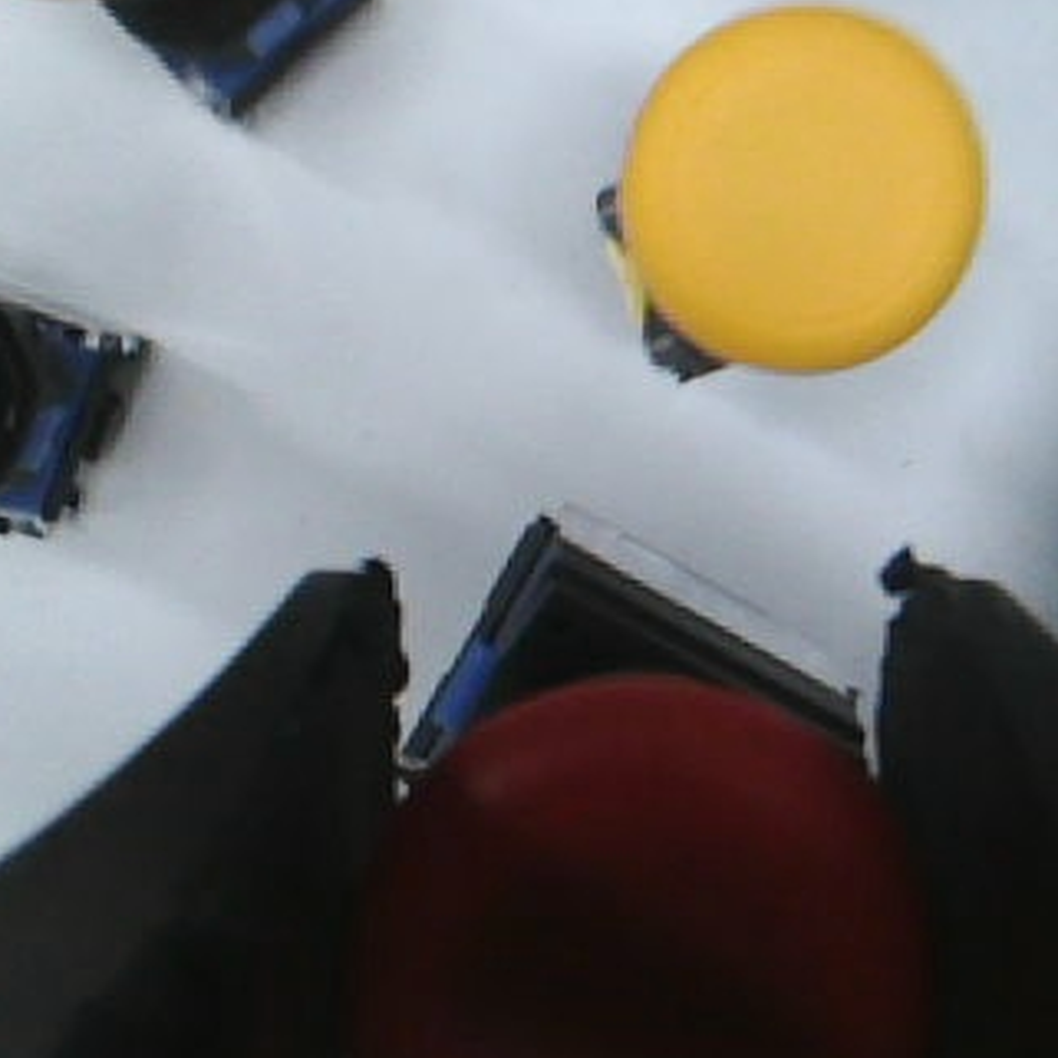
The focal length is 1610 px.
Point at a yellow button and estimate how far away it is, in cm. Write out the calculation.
Position in the image: (809, 176)
Edge pixels: (621, 189), (983, 189)
Size in the image = 983 - 621 = 362 px
True size ≈ 3.8 cm
Distance from the camera = focal length · true size / size in the image = 1610 · 3.8 / 362 = 16.9 cm
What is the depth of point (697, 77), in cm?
16.8
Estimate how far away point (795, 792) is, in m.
0.110
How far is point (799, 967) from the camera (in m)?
0.107
